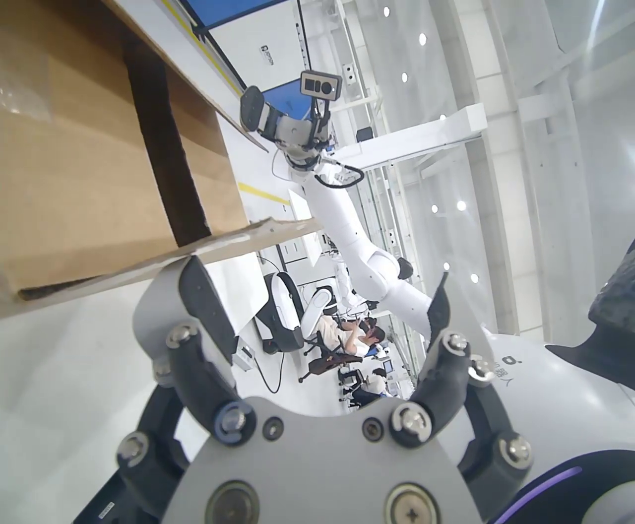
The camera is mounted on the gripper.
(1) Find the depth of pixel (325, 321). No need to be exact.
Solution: About 255 centimetres
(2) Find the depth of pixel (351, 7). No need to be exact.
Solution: About 497 centimetres
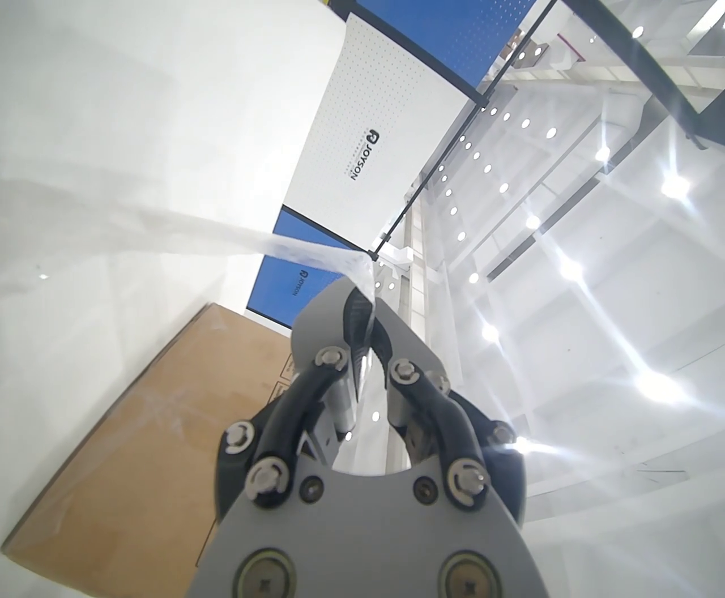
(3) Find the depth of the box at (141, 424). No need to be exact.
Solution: About 20 centimetres
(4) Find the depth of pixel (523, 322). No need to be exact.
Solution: About 576 centimetres
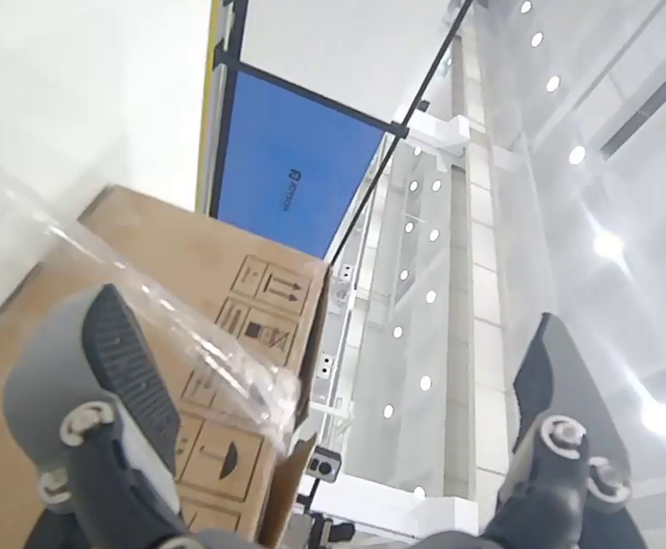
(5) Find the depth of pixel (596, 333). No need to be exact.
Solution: About 563 centimetres
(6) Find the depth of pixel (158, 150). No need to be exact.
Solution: About 35 centimetres
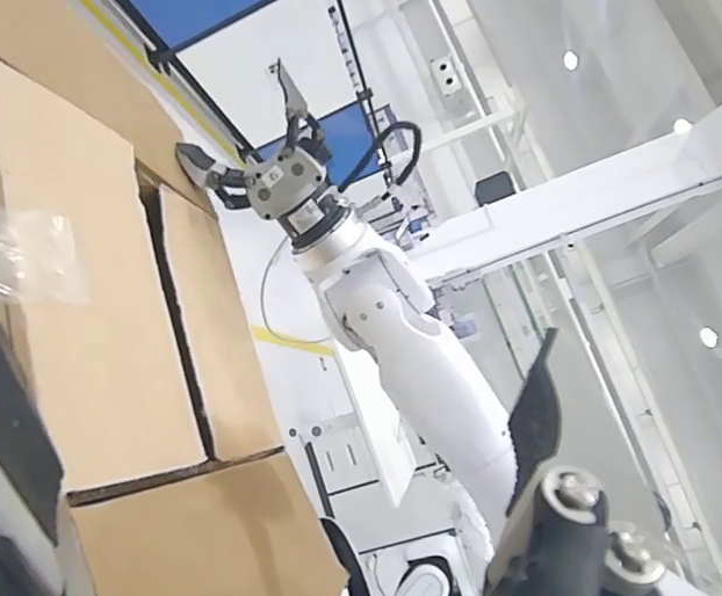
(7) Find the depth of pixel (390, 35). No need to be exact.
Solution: About 593 centimetres
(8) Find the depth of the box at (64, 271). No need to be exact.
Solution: About 26 centimetres
